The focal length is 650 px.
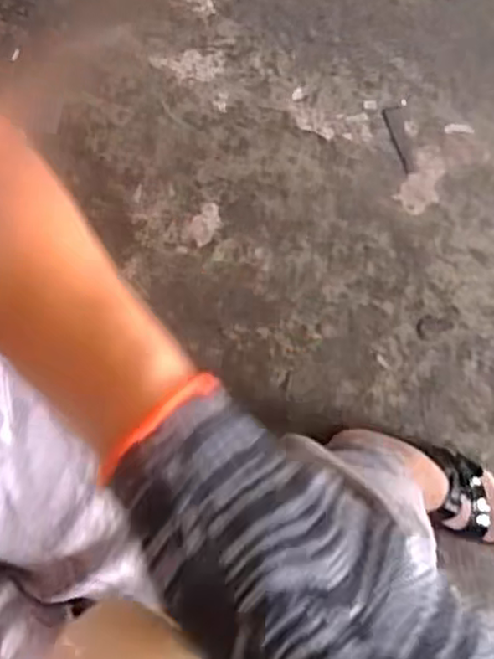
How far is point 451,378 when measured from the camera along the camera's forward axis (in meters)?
0.926

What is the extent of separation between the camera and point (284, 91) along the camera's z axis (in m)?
0.989

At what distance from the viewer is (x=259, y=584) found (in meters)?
0.191

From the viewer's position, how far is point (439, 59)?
102.2cm

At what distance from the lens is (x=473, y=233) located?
96.5 cm

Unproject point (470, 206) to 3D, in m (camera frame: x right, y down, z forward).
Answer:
(0.321, -0.191, 0.974)

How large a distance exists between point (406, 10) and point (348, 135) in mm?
265

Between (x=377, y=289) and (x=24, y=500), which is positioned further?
(x=377, y=289)

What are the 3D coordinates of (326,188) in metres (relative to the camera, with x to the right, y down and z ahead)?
(0.115, -0.218, 0.965)

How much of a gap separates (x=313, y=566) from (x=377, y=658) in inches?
0.99

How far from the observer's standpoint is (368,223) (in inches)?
37.67

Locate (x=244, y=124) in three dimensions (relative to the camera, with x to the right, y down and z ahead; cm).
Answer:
(-0.3, -32.6, 97.8)

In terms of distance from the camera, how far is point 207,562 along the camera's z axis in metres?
0.196

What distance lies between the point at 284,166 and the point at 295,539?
834mm

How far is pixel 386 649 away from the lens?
0.640ft

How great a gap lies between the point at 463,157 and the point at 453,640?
0.909 meters

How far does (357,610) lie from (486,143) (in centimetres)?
94.8

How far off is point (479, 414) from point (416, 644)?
30.00 inches

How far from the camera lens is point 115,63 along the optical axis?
99.5 centimetres

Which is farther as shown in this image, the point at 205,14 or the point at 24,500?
the point at 205,14
